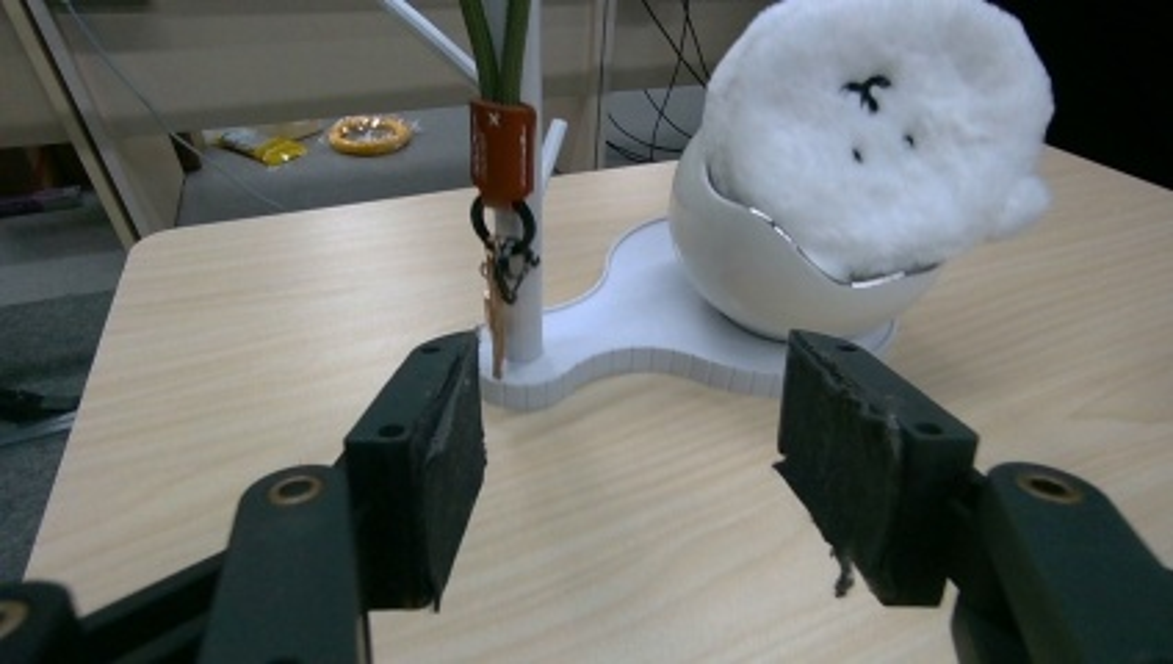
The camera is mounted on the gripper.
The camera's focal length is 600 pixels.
Q1. Which is farther from the spot the photo was taken from, the round bowl or the orange tag?
A1. The round bowl.

Q2. Looking at this photo, what's the depth of the white fluffy cover?
A2. 256 millimetres.

Q3. What's the actual width across the orange tag?
A3. 21 millimetres.

Q4. So how long's the orange tag?
A4. 34 millimetres.

